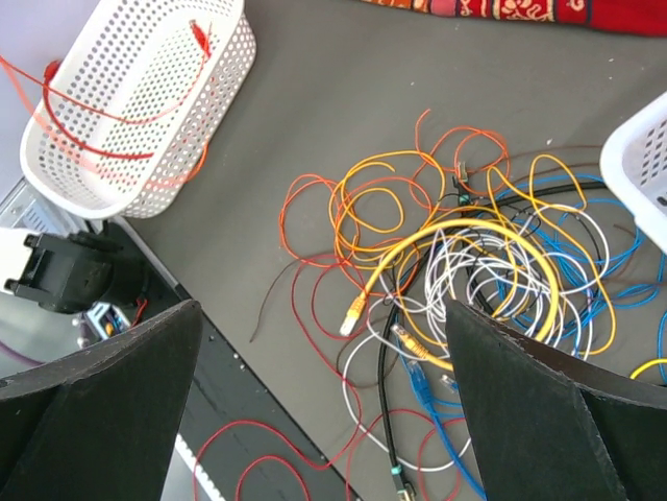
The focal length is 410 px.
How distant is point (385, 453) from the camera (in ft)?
1.340

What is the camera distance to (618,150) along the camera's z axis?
305mm

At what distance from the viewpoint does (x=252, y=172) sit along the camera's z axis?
0.530 meters

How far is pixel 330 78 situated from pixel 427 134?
153mm

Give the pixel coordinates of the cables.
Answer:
(469, 261)

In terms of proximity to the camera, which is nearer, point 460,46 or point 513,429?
point 513,429

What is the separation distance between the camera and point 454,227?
42.6 centimetres

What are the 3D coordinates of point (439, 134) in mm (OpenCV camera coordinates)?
(121, -136, 463)

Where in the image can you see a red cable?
(107,154)

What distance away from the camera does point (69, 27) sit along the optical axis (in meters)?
0.575

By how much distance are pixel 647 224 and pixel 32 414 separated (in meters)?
0.356

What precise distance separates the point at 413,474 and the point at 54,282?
40.7cm

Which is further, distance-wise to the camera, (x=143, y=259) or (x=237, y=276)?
(x=143, y=259)

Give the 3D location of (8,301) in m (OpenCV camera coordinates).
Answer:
(-0.497, 0.072, 0.619)

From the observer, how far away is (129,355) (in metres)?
0.094

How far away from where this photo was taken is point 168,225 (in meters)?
0.554

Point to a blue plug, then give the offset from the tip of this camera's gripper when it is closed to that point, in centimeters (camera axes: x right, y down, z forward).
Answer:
(417, 376), offset (8.7, 10.1, 25.7)

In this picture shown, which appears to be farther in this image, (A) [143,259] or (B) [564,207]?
(A) [143,259]

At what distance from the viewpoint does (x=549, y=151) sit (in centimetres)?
42.2

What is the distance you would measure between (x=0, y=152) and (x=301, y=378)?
581 millimetres
